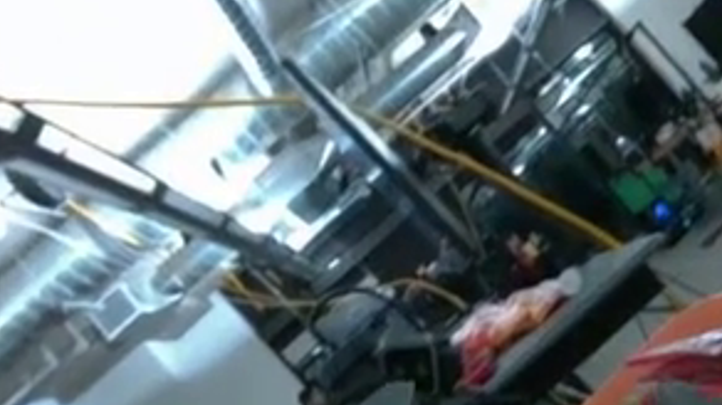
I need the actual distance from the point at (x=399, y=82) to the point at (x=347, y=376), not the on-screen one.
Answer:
4.34 m
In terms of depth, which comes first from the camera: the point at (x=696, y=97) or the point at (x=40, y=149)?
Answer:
The point at (x=40, y=149)
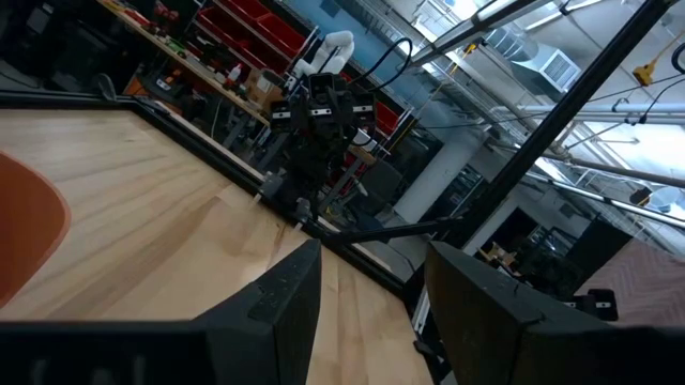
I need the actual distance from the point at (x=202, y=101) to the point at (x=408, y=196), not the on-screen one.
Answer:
2.92 m
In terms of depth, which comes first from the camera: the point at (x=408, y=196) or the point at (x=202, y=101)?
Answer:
The point at (x=202, y=101)
